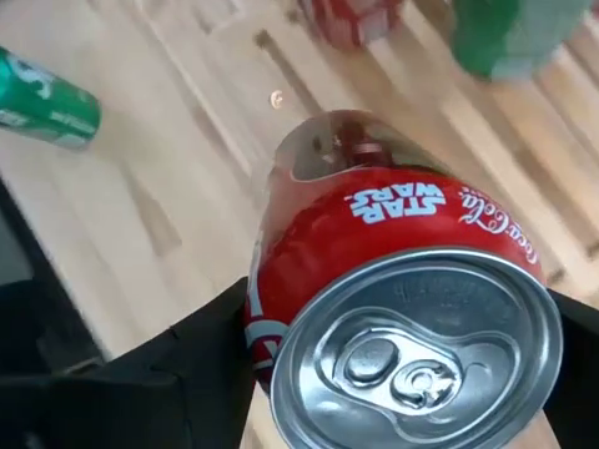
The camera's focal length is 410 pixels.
Using top-left origin pixel coordinates, which of the green can at pixel (11,95) or the red Coke can at pixel (406,329) has the minimum vertical coordinate? the green can
Measuring horizontal pixel position from the image's left edge, is the green can at pixel (11,95) nearer to that edge than the red Coke can at pixel (406,329)? yes
A time-of-flight sensor at the camera times light round trips. Which gives the shorter round trip: the green can at pixel (11,95) or the red Coke can at pixel (406,329)? the red Coke can
Rotate the picture 270 degrees clockwise. Does the red Coke can at pixel (406,329) end up above or below the green can at pixel (11,95)? above
